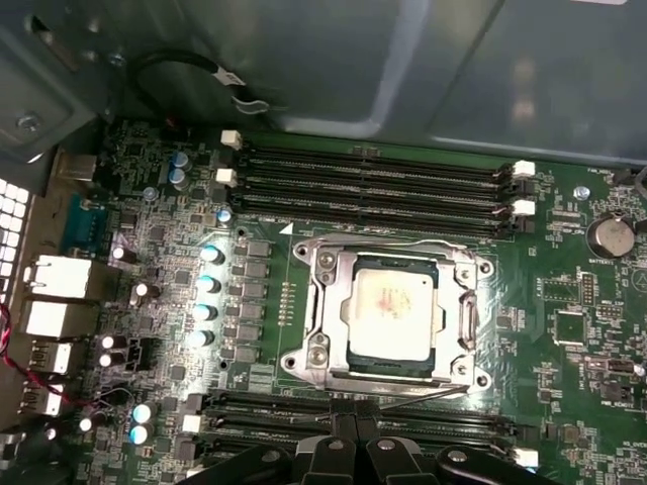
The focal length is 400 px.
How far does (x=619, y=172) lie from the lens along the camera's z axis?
0.705 ft

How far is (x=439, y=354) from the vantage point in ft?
0.624

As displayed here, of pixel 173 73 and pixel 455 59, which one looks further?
pixel 173 73

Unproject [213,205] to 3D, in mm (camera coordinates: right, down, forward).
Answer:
(-56, -22, 208)

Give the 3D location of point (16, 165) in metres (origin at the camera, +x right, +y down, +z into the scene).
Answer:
(-0.123, -0.034, 0.159)

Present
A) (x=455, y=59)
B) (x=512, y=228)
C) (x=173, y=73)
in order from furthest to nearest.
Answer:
1. (x=512, y=228)
2. (x=173, y=73)
3. (x=455, y=59)

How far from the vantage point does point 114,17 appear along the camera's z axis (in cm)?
14.4

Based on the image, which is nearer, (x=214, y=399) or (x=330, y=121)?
(x=214, y=399)

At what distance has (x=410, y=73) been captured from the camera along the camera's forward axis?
0.522ft

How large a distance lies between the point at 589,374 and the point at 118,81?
26.3cm

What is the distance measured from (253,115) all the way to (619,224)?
0.198m

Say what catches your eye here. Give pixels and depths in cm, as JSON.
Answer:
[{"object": "thin lever", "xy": [430, 395], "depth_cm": 19.2}, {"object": "grey cpu", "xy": [392, 305], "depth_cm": 19.3}]

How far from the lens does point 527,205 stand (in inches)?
7.59

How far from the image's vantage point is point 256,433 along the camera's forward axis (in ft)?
0.608

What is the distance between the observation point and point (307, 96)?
190 mm

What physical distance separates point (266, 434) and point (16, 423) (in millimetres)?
108

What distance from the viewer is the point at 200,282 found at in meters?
0.193

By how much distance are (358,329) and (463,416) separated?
65mm
